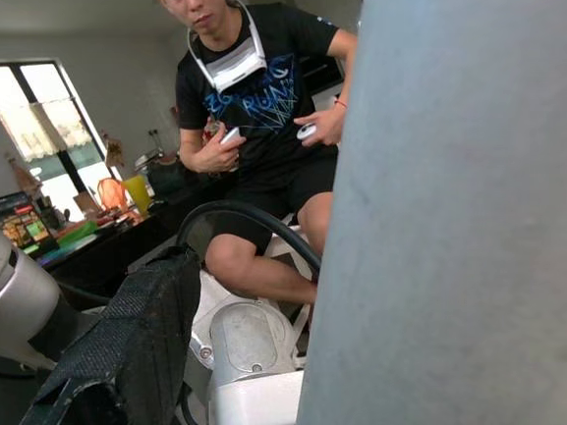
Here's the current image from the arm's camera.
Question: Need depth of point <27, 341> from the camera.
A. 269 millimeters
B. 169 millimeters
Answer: A. 269 millimeters

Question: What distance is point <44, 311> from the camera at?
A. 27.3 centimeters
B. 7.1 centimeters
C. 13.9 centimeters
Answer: A. 27.3 centimeters

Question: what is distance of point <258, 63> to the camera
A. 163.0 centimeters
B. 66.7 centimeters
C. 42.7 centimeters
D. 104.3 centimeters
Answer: D. 104.3 centimeters

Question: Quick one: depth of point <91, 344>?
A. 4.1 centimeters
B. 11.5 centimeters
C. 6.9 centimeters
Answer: C. 6.9 centimeters

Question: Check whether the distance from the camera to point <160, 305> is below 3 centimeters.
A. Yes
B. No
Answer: B. No

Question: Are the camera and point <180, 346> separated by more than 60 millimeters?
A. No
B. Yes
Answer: B. Yes

